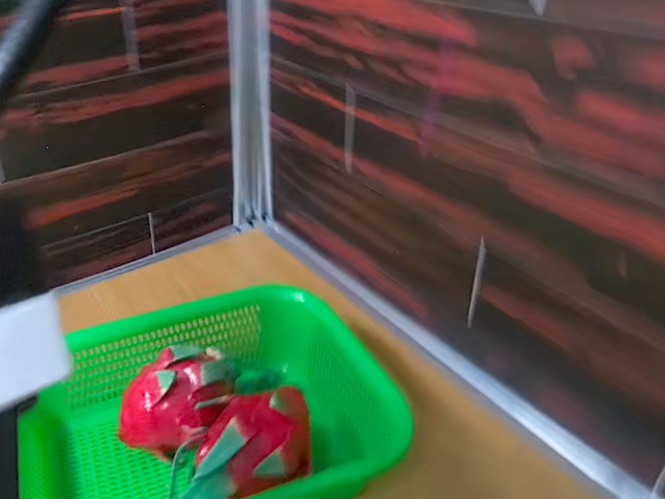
Operator: depth of pixel <619, 423>
(in inches)
Robot: It's roughly 24.0 inches from the lens.
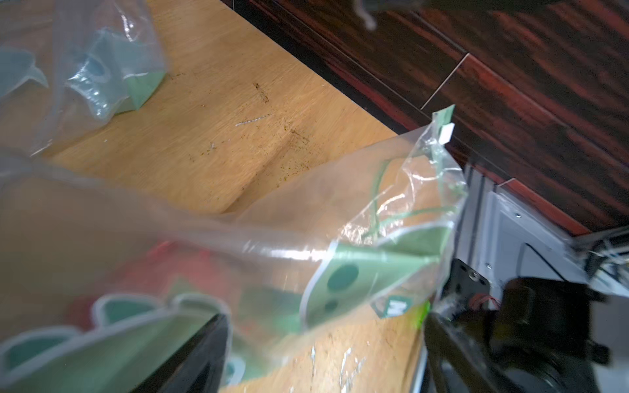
Operator: depth of pixel <372, 130>
(in inches)
Robot: It's roughly 16.3 inches from the lens.
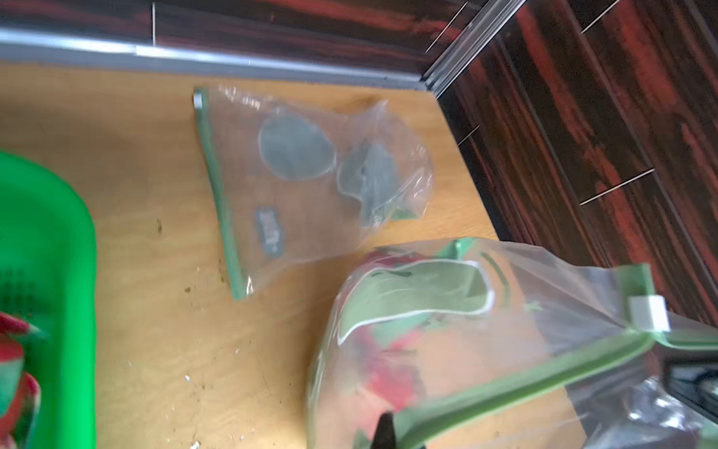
Operator: depth of pixel <119, 434>
(in inches)
Robot: It's roughly 11.2 inches from the lens.
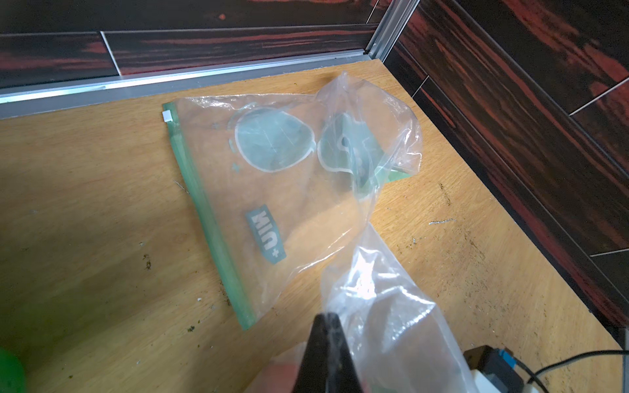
Operator: depth of pixel <536, 141>
(in inches)
Robot: It's roughly 15.8 inches from the lens.
